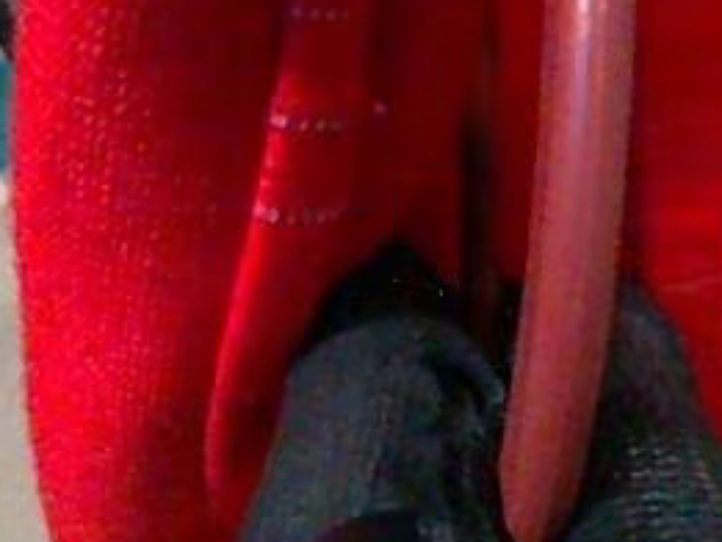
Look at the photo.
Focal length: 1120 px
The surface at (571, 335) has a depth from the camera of 6.3cm.
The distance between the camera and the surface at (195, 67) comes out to 7.6cm.
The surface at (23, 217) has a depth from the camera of 8.6cm.
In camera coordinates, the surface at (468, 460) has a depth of 6.7cm.
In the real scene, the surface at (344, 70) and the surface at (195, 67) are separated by 1.1cm, point to point.
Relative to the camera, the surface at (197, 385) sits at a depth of 9.2cm.
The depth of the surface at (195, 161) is 7.9cm.
